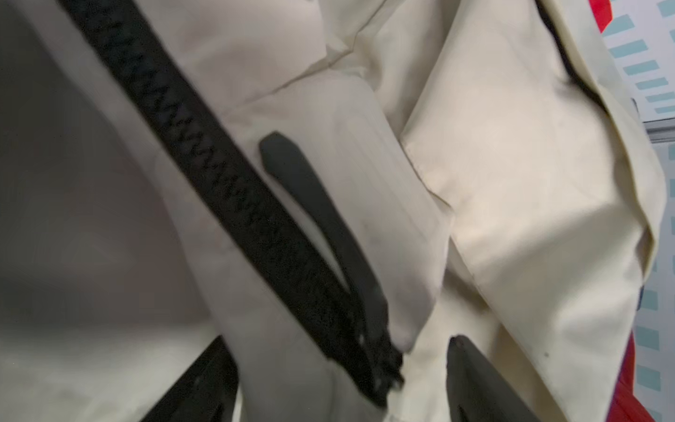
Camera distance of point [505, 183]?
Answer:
About 0.118 meters.
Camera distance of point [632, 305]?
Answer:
About 0.126 meters.
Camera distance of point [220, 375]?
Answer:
About 0.087 meters.
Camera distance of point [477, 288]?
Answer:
About 0.128 meters.
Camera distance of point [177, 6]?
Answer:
About 0.067 meters.
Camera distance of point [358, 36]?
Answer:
About 0.116 meters.
